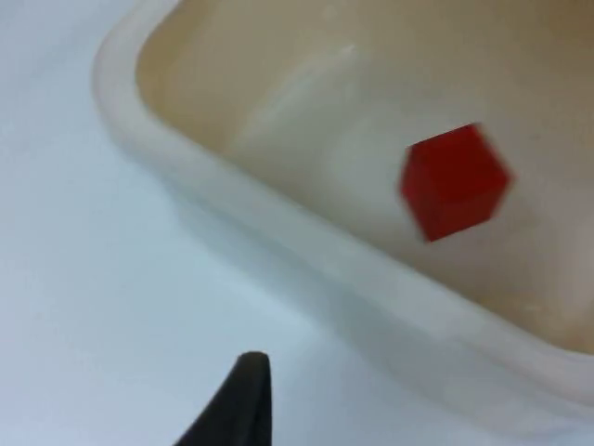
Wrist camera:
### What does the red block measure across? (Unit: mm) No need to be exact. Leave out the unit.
70

